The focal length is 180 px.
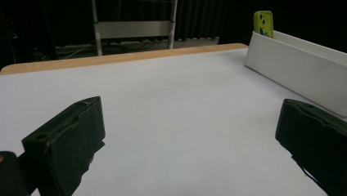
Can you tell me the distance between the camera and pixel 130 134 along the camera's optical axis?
0.26 meters

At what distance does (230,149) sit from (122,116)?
17.4 centimetres

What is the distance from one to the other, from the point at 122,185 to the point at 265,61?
431 millimetres

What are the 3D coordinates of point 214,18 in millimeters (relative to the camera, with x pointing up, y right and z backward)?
(1191, 601, -2629)

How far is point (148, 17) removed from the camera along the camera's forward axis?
2.13 metres

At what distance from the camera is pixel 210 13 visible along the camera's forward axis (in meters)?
2.55

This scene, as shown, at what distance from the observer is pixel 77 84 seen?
0.35 meters

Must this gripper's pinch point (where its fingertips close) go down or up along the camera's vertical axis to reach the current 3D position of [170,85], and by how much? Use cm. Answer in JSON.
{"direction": "up", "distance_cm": 3.5}

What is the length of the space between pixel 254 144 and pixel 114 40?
220.7 centimetres

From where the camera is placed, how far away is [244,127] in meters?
0.30

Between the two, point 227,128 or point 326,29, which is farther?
point 326,29

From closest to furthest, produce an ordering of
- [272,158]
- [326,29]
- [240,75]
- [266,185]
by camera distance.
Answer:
[266,185] → [272,158] → [240,75] → [326,29]

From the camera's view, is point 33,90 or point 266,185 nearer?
point 266,185

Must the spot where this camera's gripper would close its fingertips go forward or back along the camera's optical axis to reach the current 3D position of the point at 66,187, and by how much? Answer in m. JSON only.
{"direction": "back", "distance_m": 0.053}

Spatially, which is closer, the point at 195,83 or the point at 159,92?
the point at 159,92

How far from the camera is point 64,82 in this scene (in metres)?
0.35

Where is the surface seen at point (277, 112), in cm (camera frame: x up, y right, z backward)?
(-2.7, 20.4, -34.6)

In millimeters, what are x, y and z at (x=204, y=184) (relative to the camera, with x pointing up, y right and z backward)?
(-102, 37, -209)

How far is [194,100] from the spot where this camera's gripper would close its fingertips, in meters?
0.24

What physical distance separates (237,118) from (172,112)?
118 millimetres

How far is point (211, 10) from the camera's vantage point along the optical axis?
2528mm

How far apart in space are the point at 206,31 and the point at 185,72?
2.53 meters

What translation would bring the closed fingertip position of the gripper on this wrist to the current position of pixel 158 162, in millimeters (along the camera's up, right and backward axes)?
(-74, -29, -113)

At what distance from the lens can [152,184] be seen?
202 mm

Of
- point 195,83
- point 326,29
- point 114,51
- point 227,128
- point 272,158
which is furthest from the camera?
point 114,51

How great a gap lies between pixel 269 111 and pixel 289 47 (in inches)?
6.45

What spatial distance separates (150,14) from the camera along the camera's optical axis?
6.949 feet
